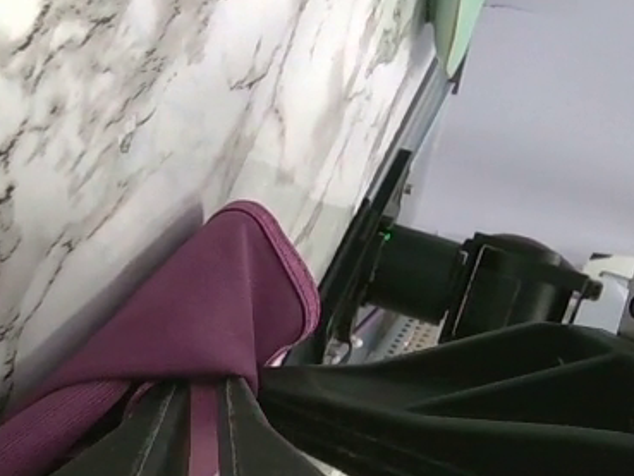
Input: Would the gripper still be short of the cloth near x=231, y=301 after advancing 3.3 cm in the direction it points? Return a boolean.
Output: false
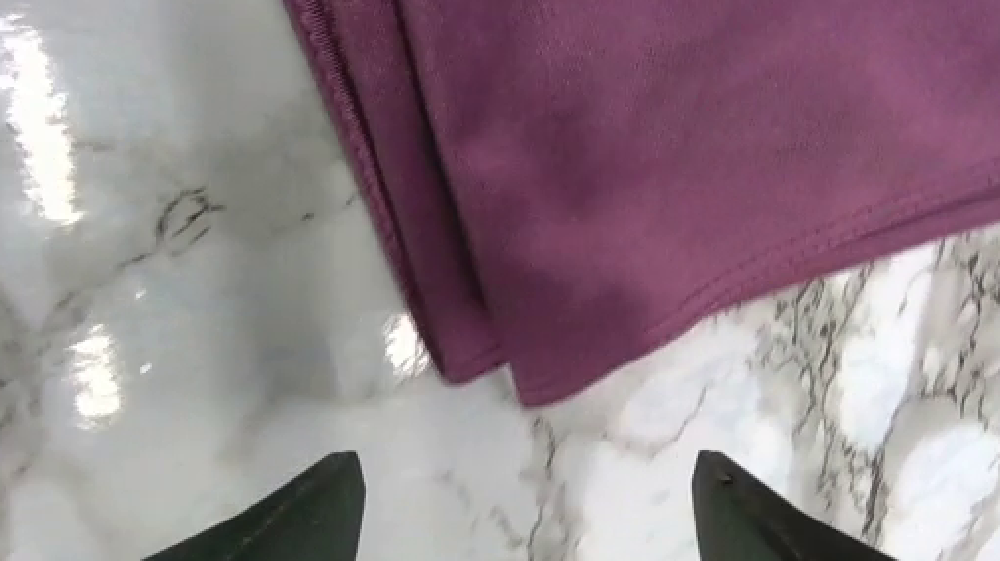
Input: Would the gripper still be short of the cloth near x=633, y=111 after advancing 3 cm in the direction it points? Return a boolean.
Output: true
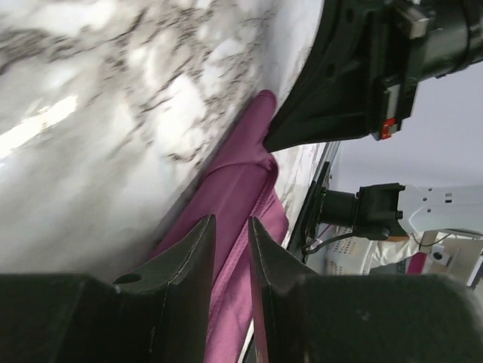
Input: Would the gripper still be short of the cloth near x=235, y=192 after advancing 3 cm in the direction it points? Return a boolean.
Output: true
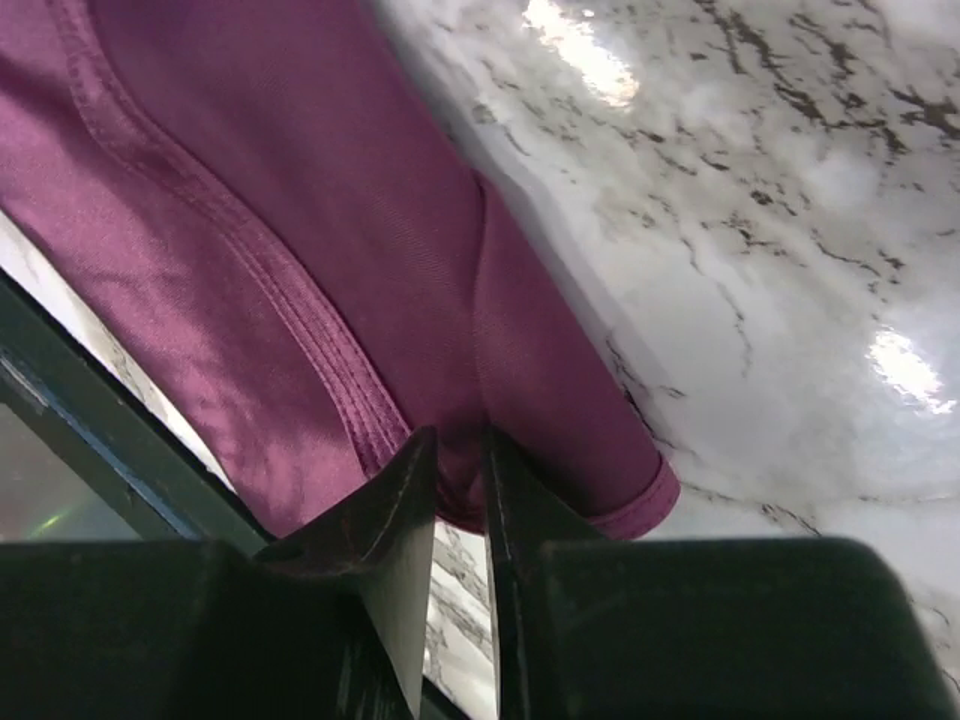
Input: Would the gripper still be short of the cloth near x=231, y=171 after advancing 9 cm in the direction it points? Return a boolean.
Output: false
